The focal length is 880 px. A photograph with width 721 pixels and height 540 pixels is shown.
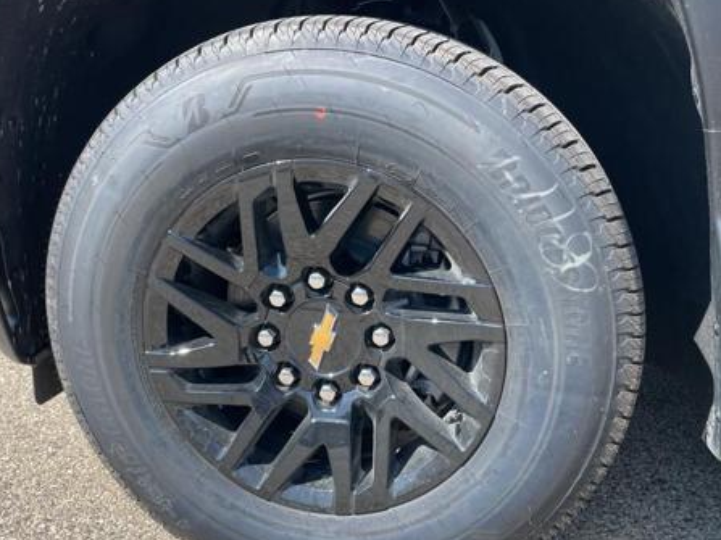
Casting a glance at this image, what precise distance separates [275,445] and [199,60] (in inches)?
33.2

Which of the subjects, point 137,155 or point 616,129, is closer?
point 137,155

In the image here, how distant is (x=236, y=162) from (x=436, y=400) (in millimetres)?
642

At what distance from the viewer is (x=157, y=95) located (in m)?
1.79

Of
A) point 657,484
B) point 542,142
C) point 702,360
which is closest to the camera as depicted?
point 542,142

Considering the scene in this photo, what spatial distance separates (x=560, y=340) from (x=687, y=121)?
70 centimetres

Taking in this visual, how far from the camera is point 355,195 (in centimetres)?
173

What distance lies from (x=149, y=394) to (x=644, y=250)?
4.35 ft

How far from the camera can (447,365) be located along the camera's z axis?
1.76 metres

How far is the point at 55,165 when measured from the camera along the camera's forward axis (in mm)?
2194

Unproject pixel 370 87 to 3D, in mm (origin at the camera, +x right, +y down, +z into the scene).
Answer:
(18, -347, 1695)

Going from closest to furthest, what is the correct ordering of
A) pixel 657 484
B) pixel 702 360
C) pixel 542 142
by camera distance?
pixel 542 142 → pixel 702 360 → pixel 657 484

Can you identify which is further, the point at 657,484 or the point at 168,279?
the point at 657,484

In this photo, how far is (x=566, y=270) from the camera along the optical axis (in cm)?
165

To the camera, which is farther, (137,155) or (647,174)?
(647,174)

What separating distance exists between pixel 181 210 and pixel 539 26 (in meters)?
1.09

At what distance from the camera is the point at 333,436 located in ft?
5.95

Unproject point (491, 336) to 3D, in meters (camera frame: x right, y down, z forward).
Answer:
(0.26, 0.13, 1.71)

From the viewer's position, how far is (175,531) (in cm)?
192

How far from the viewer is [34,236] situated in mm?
2104

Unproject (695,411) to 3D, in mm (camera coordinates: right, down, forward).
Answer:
(1064, 451, 2779)

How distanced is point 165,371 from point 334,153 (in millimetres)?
587

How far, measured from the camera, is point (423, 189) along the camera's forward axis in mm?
1701
